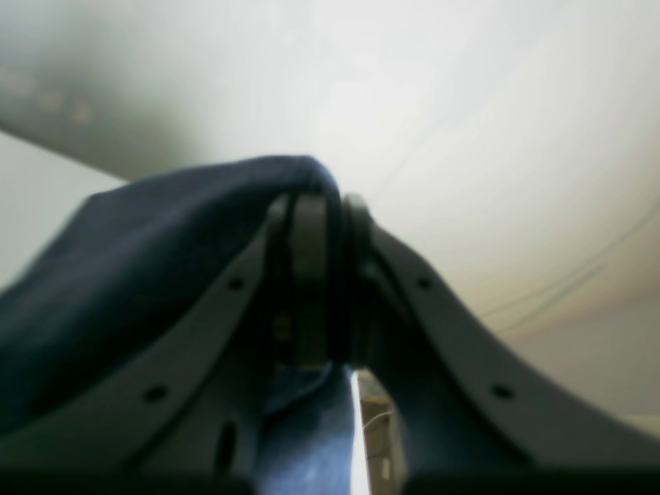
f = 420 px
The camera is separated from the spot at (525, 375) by 0.062 meters.
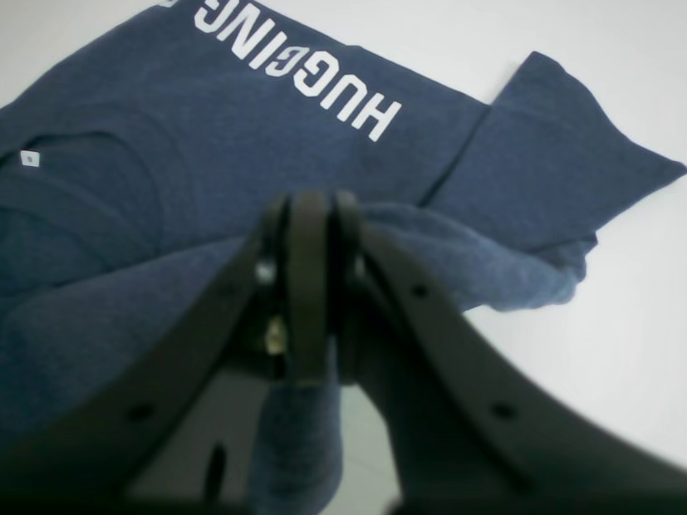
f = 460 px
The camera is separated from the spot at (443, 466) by 0.068 meters.
